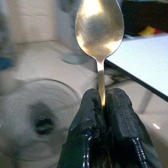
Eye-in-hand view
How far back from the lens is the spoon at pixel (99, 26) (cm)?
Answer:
11.9 centimeters
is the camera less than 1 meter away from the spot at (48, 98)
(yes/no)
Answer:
yes
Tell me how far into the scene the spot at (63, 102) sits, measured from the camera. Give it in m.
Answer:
0.714 meters
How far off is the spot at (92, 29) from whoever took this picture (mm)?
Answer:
119 millimeters
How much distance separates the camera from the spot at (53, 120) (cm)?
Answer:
70.2 centimeters
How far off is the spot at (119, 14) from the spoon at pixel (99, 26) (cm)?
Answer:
1.9 centimeters
